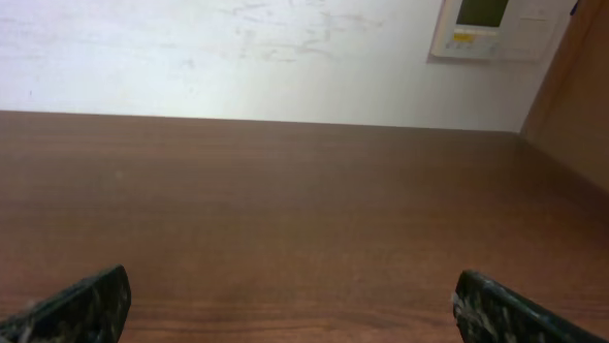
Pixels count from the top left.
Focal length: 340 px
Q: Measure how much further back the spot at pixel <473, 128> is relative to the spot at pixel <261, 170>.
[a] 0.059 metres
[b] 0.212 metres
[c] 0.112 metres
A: [b]
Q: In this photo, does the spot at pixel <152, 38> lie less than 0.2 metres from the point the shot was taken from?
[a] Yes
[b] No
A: [b]
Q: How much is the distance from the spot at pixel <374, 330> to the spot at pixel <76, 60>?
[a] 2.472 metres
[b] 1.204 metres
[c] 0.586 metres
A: [c]
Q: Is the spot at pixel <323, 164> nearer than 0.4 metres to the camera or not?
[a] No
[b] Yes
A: [a]
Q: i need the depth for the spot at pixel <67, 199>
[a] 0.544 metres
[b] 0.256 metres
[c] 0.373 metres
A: [c]
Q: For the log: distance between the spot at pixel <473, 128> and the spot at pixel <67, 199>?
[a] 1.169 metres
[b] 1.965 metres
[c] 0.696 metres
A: [c]
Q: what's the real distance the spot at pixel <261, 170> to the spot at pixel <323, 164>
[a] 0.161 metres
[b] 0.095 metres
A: [b]
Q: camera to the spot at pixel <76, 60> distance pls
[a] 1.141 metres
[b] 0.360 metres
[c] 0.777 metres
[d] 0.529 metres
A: [d]
